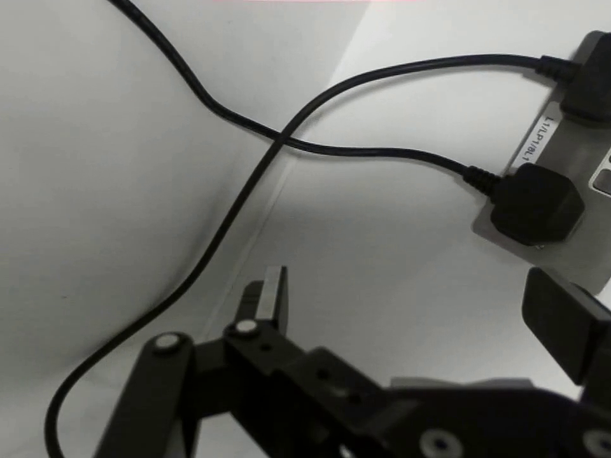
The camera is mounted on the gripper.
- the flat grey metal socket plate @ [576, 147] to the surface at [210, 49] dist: 23.7 centimetres
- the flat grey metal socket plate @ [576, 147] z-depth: 26.8 centimetres
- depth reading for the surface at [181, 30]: 25.6 centimetres
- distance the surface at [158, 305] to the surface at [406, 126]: 24.6 centimetres
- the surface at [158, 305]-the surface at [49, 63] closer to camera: the surface at [49, 63]
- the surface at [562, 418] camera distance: 7.6 centimetres
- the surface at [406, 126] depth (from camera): 33.2 centimetres
